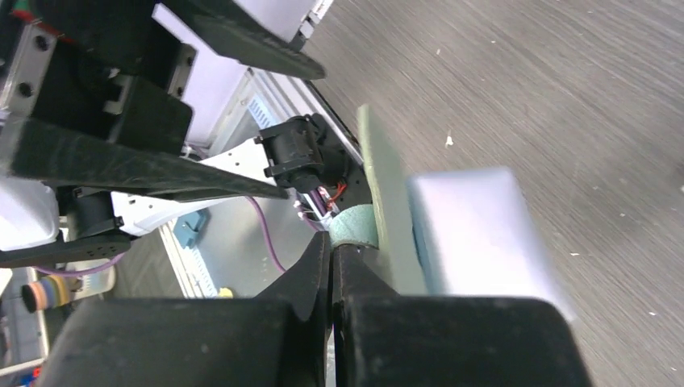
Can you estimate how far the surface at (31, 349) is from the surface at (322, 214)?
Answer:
A straight line from the surface at (322, 214) to the surface at (31, 349) would be 351.1 cm long.
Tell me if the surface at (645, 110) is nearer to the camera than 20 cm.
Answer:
no
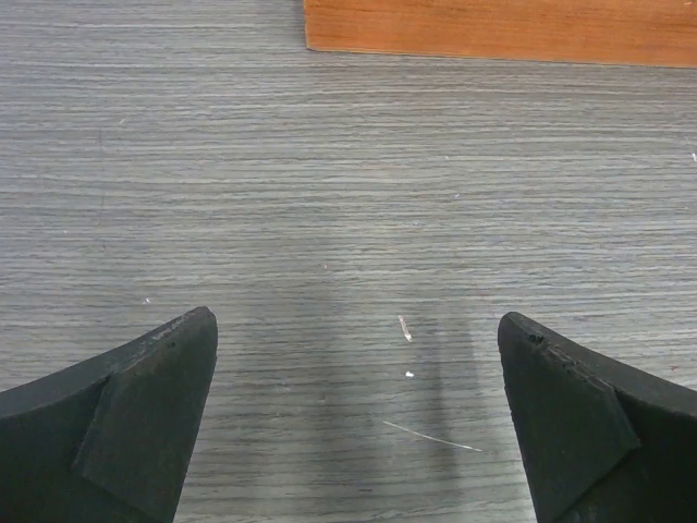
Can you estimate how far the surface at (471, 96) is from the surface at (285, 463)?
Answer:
A straight line from the surface at (285, 463) to the surface at (471, 96) would be 17.9 cm long.
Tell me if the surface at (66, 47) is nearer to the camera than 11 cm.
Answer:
no
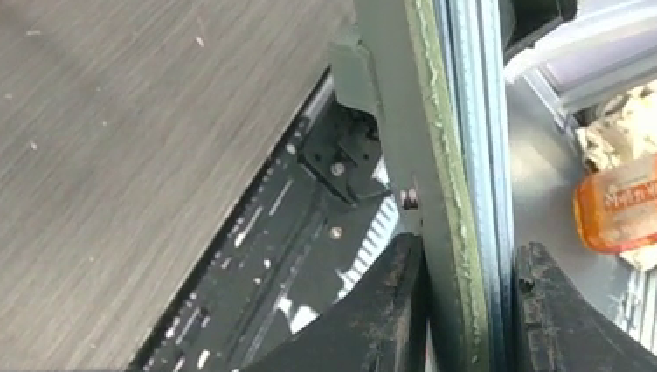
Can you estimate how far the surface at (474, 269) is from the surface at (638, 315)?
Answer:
A straight line from the surface at (638, 315) to the surface at (474, 269) would be 94.8 cm long.
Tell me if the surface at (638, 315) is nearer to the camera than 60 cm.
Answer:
no
